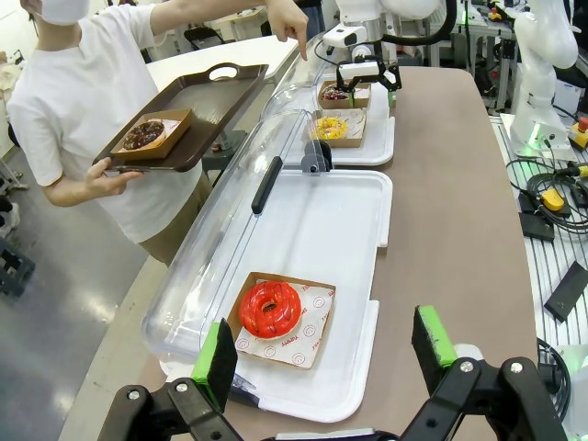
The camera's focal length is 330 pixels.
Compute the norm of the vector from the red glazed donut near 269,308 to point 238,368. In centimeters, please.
10.1 cm
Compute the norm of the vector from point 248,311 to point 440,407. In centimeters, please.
41.5 cm
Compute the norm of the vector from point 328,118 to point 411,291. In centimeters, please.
47.5 cm
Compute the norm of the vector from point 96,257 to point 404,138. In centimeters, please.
211.2 cm
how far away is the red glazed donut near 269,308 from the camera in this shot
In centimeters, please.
47.7 cm
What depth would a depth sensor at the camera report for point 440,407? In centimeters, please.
7.4 cm
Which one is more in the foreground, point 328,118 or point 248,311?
point 248,311
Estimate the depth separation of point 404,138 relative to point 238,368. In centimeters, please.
27.9 cm
